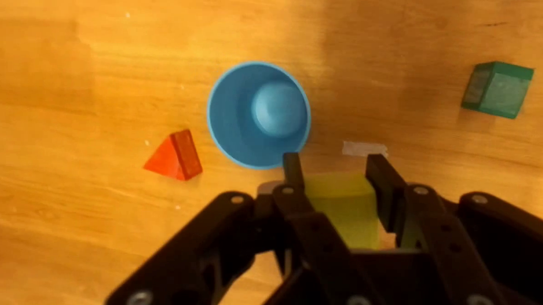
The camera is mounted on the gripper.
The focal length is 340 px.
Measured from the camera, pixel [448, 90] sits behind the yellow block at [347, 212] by 5.6 inches.
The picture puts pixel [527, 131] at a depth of 10.9 inches.
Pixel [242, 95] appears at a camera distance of 10.8 inches.
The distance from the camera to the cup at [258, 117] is 12.6 inches.
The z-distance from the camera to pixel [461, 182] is 11.7 inches.
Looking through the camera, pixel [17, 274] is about 17.8 inches away.
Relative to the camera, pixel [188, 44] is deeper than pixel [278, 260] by 8.4 inches.
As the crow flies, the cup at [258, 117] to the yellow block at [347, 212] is 7.6 inches.
